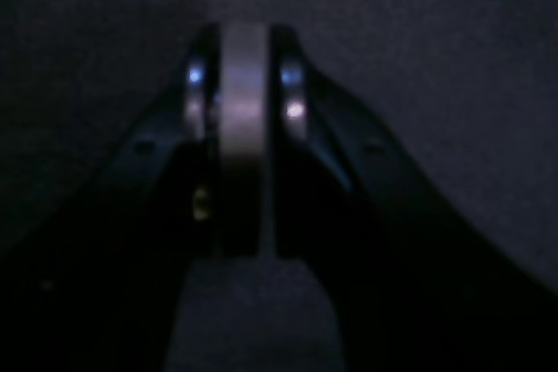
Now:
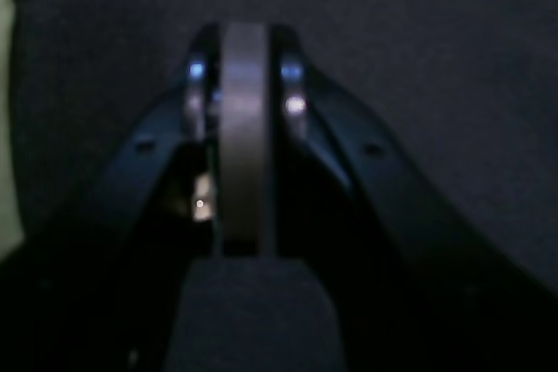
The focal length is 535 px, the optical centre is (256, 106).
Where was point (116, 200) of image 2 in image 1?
on the gripper
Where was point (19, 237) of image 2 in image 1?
out of view
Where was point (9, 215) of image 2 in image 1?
out of view
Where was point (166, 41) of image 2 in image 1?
out of view
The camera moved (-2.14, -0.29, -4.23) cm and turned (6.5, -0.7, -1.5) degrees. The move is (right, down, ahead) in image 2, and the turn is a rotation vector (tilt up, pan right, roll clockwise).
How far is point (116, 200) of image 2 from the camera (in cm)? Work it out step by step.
Same point in image 1: it moves with the camera, so can't triangulate
Estimated depth ~ 7.0 cm
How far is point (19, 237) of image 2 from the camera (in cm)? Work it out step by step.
Same point in image 1: out of view, so can't triangulate
Estimated depth ~ 17.4 cm
